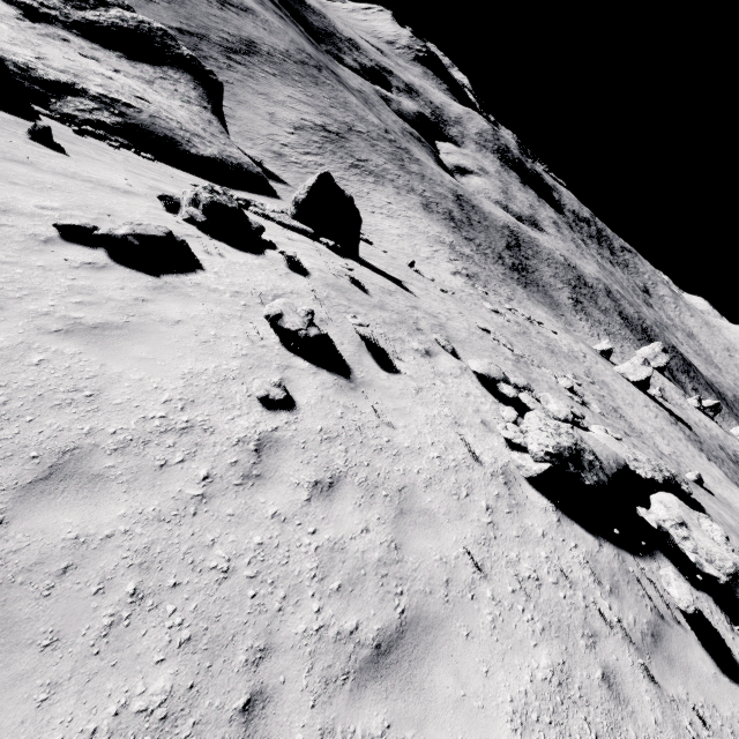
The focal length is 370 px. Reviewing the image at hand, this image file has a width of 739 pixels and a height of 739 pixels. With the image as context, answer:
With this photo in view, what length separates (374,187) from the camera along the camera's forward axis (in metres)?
48.8

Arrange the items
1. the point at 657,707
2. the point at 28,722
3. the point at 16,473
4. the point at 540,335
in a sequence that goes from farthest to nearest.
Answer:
the point at 540,335
the point at 657,707
the point at 16,473
the point at 28,722

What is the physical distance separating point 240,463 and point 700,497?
15342mm

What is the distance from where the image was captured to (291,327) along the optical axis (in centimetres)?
694

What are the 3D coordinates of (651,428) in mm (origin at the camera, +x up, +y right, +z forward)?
(-3674, 17442, 22828)

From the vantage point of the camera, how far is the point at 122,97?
1998 centimetres

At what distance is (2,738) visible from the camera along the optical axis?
2.70 metres

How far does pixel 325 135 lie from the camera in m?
52.8

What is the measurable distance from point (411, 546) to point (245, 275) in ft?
22.3

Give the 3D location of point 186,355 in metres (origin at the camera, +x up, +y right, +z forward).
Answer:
(0.23, -2.94, 5.94)

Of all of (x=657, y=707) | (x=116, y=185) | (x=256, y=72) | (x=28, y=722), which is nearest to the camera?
(x=28, y=722)

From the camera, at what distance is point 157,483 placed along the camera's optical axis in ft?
14.0

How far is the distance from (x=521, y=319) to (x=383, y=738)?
33206 mm

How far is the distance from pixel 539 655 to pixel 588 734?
0.77 m

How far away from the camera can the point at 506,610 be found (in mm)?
4801

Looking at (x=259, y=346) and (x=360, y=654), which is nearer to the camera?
(x=360, y=654)

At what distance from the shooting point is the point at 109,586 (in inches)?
138

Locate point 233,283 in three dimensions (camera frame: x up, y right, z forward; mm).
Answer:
(1899, -2995, 8156)

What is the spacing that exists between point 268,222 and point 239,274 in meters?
7.23

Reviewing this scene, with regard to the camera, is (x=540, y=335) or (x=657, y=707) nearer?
(x=657, y=707)

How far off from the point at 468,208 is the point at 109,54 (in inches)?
2431

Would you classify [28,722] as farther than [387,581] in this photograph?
No

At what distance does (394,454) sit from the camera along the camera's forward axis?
5.92 m
